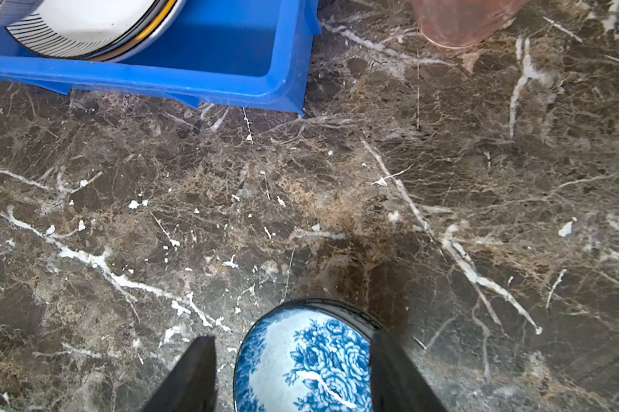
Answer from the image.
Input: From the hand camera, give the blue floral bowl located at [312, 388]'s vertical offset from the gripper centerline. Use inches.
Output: down by 6.1 inches
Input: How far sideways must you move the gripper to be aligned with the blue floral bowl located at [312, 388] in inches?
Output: right by 0.6 inches
